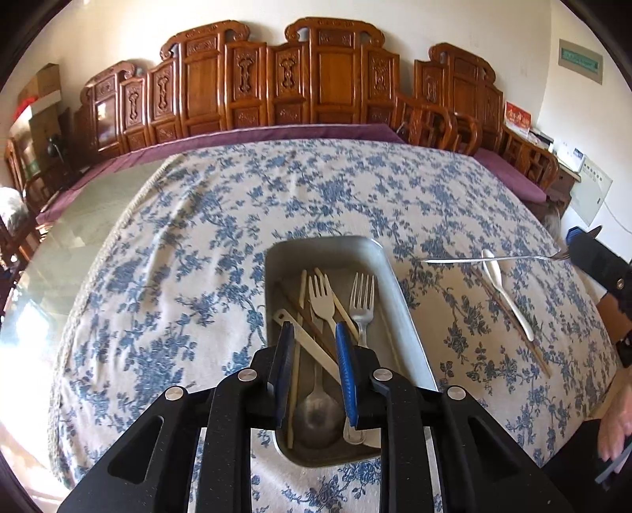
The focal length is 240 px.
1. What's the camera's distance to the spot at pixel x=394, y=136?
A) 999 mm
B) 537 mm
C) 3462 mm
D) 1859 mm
A
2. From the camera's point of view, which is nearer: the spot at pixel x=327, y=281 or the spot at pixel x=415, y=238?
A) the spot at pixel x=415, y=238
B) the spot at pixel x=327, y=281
B
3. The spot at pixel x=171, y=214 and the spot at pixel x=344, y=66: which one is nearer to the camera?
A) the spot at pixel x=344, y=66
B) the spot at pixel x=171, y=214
B
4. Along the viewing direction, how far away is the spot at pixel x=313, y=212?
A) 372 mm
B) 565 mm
A
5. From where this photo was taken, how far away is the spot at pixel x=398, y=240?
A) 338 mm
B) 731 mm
A
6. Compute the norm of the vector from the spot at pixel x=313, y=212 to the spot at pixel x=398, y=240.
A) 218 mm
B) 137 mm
B
